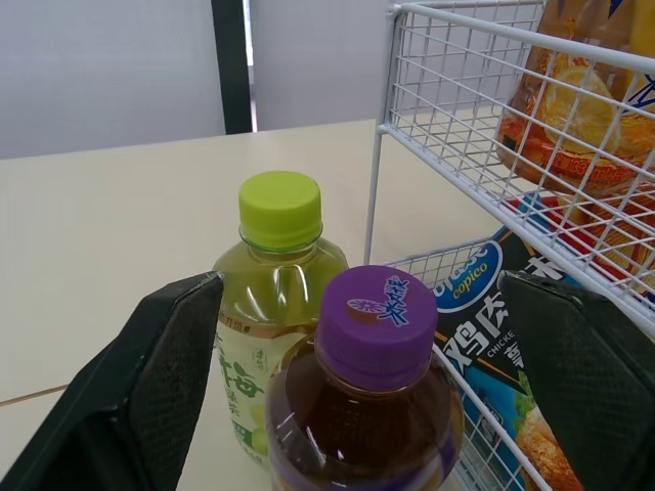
which one closer to camera, the spot at pixel <384, 412> or the spot at pixel <124, 14>?
Answer: the spot at pixel <384, 412>
How far is the spot at pixel <204, 77> from where the picture was taken?
Answer: approximately 0.671 m
Which is farther from the spot the photo was taken from, the spot at pixel <537, 388> or the spot at pixel <501, 213>?
Answer: the spot at pixel <501, 213>
depth of the spot at pixel <195, 381>
Answer: approximately 0.080 m
